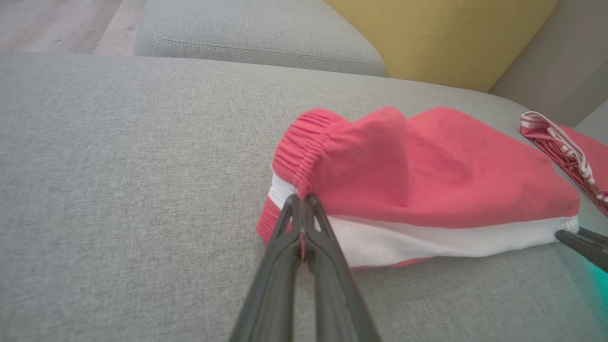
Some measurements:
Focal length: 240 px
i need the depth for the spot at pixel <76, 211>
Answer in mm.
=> 130 millimeters
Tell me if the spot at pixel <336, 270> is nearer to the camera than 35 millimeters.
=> no
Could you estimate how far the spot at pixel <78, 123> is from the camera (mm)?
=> 176 millimeters
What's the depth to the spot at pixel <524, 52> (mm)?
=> 611 millimeters
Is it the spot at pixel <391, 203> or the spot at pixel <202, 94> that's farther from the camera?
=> the spot at pixel <202, 94>
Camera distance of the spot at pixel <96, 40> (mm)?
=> 982 millimeters
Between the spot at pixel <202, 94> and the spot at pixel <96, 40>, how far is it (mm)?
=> 1188 millimeters
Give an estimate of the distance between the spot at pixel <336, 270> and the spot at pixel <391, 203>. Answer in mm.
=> 75 millimeters
